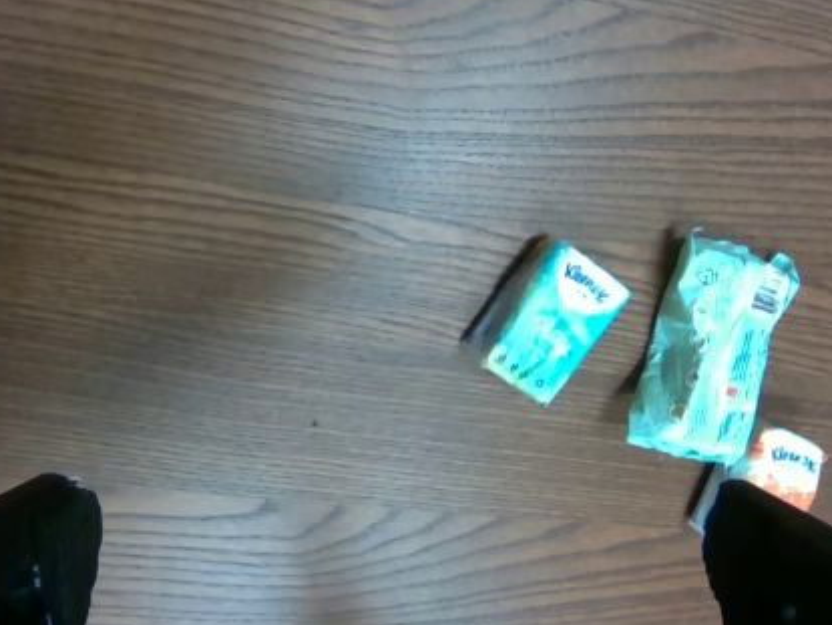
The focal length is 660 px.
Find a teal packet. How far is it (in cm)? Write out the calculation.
Position in the image: (730, 292)
Opposite edges: (680, 454), (745, 247)
Size in the image = sqrt((745 - 680)**2 + (454 - 247)**2) = 217 px
Real size ~ 11.5 cm
Depth = focal length * real size / size in the image = 660 * 11.5 / 217 = 35.0 cm
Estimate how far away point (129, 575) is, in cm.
34.5
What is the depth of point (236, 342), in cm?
33.1
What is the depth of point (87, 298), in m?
0.315
